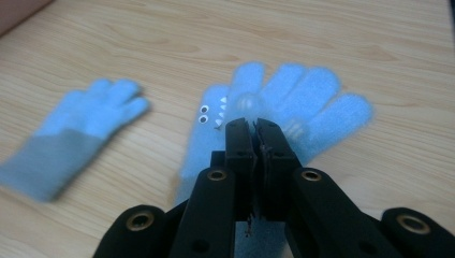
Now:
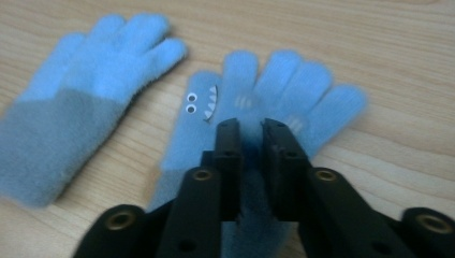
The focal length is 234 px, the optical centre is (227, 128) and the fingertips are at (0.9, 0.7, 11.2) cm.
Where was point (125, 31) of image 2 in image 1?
[109, 91]
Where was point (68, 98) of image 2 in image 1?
[66, 134]
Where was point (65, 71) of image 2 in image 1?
[67, 116]
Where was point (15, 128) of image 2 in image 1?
[31, 153]
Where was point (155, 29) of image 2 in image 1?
[129, 91]
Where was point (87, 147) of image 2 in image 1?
[76, 166]
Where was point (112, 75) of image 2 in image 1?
[96, 121]
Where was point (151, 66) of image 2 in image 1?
[124, 115]
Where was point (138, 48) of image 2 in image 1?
[116, 103]
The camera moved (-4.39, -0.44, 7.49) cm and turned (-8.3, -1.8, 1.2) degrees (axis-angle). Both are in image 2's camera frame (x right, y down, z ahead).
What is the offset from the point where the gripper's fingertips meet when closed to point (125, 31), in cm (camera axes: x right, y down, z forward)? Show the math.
Match in image 1: (109, 91)
Lens distortion: small
With the camera's turn undone = (109, 91) rotated by (8.3, 1.8, -1.2) degrees = (113, 59)
Disparity in y = 59 − 31 = 28 px
Pixels from centre = 59 − 128 = -69 px
Depth = (focal length × move down − pixels from centre × move ahead) / disparity = (234 × (-0.44) − (-69) × 7.49) / 28 = (-102.96 − (-516.81)) / 28 = 413.85 / 28 = 14.8 cm
Right of the camera = (x − centre x) × depth / focal length = (125 − 227) × 14.8 / 234 = -6.5 cm
Down from the camera = (y − centre y) × depth / focal length = (31 − 128) × 14.8 / 234 = -6.1 cm
From the fingertips = (right, down, depth) − fingertips = (-6.5, -6.1, 14.8) − (0.9, 0.7, 11.2) = (-7.4, -6.8, 3.6) cm
Between the fingers? no
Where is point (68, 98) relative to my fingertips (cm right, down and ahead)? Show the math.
Match in image 1: (66, 134)
Lens distortion: small
With the camera's turn undone = (66, 134) rotated by (8.3, 1.8, -1.2) degrees = (76, 103)
Disparity in x = 76 − 68 = 8 px, too small to triangulate
Estimated depth ≈ 12.3 cm
Right of the camera = (x − centre x) × depth / focal length = (68 − 227) × 12.3 / 234 = -8.4 cm
Down from the camera = (y − centre y) × depth / focal length = (98 − 128) × 12.3 / 234 = -1.6 cm
From the fingertips = (right, down, depth) − fingertips = (-8.4, -1.6, 12.3) − (0.9, 0.7, 11.2) = (-9.3, -2.3, 1.1) cm
Between the fingers? no
